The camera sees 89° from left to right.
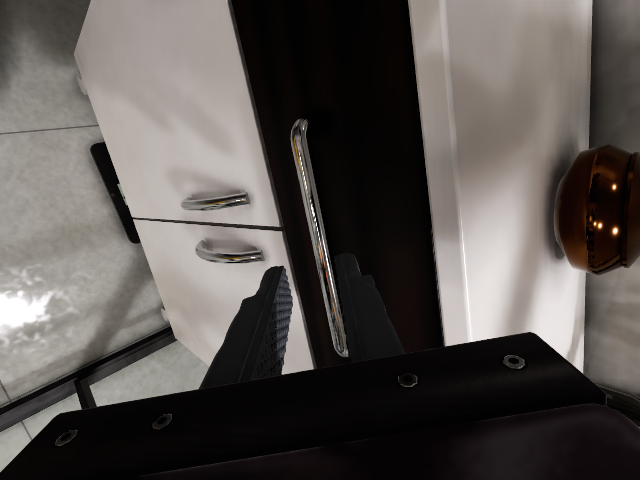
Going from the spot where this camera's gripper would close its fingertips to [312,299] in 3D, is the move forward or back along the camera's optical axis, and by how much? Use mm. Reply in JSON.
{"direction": "forward", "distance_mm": 150}

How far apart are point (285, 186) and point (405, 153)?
133 millimetres

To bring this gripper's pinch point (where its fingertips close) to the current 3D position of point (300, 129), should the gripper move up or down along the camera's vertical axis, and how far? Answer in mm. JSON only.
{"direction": "up", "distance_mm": 99}

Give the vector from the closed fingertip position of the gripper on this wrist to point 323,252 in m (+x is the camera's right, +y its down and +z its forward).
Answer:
(0.007, -0.013, 0.062)

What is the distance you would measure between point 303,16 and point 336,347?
0.827ft

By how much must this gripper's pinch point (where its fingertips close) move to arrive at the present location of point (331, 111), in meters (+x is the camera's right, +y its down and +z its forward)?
(0.012, -0.116, 0.052)

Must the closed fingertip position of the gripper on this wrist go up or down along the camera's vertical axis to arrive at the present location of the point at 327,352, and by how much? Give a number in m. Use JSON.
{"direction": "down", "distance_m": 0.098}

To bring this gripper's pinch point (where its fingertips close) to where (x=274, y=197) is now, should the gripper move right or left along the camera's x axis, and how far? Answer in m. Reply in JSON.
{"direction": "left", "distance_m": 0.042}

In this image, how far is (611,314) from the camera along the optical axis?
1.517ft

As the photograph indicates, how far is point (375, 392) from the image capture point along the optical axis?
6.2cm

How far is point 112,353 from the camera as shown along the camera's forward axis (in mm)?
914

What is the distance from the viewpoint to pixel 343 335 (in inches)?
10.49

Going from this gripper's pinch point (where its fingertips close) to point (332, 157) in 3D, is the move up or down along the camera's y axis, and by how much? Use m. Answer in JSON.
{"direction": "up", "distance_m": 0.086}

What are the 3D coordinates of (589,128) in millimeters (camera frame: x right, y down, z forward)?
(346, -143, 416)

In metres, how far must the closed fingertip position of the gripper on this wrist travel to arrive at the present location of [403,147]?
0.101

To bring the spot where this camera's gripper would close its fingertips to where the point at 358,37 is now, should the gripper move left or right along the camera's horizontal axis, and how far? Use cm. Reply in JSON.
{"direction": "right", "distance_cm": 2.8}

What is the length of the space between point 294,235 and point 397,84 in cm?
17.1

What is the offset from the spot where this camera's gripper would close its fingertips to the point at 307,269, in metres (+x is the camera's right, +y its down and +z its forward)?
(-0.009, 0.007, 0.139)

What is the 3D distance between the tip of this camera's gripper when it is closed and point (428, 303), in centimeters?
9.5

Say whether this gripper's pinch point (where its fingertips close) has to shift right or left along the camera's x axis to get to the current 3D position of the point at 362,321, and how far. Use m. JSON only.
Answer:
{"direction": "right", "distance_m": 0.018}
